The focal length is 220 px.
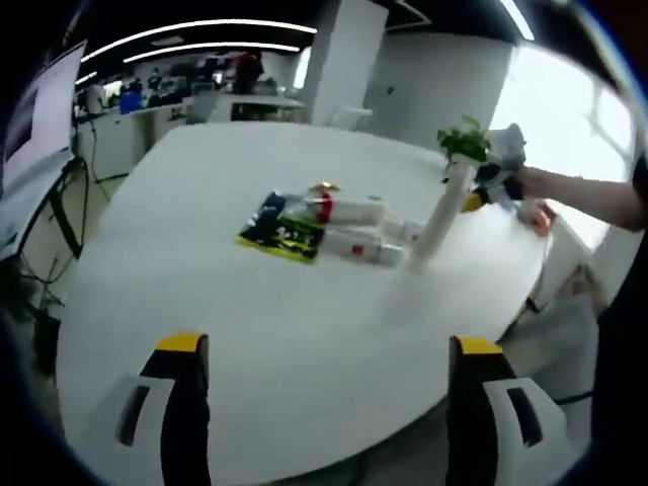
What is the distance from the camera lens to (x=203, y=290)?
8.52 inches

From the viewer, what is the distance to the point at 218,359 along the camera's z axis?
0.16m

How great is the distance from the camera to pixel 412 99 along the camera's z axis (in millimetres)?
2467

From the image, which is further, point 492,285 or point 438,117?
point 438,117

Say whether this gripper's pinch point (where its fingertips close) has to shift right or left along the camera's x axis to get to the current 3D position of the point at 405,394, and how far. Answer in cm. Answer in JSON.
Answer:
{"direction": "right", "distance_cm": 8.2}

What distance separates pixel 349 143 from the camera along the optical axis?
34.09 inches

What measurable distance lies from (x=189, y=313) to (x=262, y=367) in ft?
0.32

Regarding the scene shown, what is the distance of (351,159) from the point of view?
0.68m

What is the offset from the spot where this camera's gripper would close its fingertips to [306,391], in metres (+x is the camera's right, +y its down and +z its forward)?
(-0.019, 0.087, 0.040)

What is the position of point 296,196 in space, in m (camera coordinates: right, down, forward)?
(-0.063, -0.087, 0.405)

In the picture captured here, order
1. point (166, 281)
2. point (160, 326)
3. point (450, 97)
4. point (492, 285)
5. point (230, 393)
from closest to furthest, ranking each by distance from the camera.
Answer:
point (230, 393), point (160, 326), point (166, 281), point (492, 285), point (450, 97)

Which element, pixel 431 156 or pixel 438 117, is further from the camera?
pixel 438 117

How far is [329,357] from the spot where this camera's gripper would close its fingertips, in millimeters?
97

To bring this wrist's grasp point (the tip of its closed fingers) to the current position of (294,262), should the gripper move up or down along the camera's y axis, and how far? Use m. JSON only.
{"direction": "up", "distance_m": 0.024}

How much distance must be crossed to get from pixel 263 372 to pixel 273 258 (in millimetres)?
151

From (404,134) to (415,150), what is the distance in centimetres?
196.4

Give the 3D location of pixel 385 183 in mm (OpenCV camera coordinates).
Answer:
(159, -166, 583)

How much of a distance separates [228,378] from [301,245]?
202 mm

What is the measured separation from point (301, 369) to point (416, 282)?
8.31 inches

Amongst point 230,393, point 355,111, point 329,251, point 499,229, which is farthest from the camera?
point 355,111

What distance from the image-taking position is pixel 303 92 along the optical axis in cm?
253.8

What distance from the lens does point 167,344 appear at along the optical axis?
6.9 centimetres

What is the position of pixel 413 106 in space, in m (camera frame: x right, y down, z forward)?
(1.220, -1.961, 2.499)

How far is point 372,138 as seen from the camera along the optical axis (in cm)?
111.2

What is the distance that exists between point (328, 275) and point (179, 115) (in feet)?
8.82

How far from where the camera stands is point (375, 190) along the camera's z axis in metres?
0.53

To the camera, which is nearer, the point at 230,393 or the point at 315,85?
the point at 230,393
